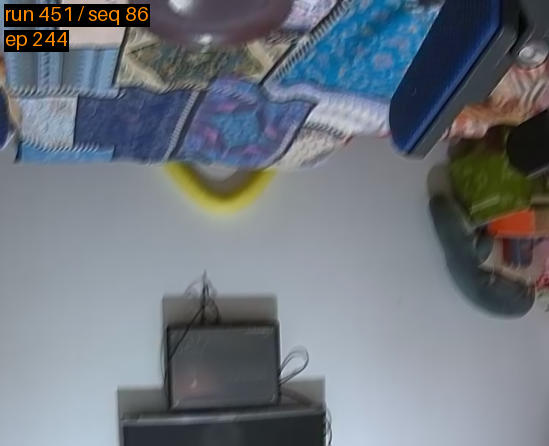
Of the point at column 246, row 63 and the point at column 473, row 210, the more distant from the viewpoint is the point at column 473, row 210.
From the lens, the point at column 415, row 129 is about 11 centimeters away.
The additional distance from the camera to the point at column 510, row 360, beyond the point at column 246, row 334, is 36 centimeters.
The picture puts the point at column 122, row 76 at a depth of 66 centimeters.
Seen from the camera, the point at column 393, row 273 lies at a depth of 179 centimeters.
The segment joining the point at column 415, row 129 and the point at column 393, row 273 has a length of 176 centimeters.
